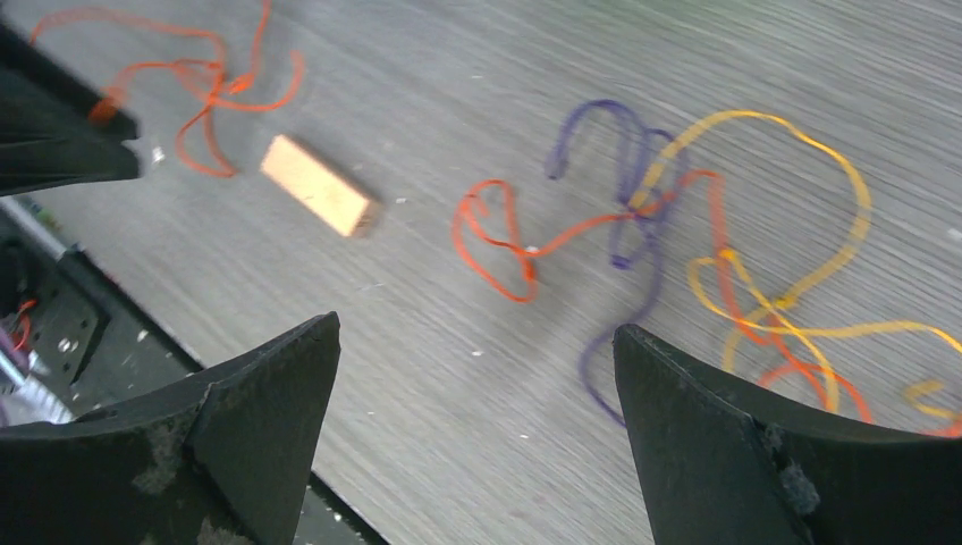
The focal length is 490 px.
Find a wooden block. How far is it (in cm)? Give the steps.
Location: (326, 192)
Edge pixels: (304, 204), (331, 169)
Size in the image = √((331 - 304)² + (204 - 169)²) = 44 px
True size ≈ 2.6 cm
Depth = focal length × true size / size in the image = 490 × 2.6 / 44 = 29.0 cm
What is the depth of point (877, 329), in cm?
20.3
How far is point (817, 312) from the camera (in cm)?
21.0
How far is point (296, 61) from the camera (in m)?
0.30
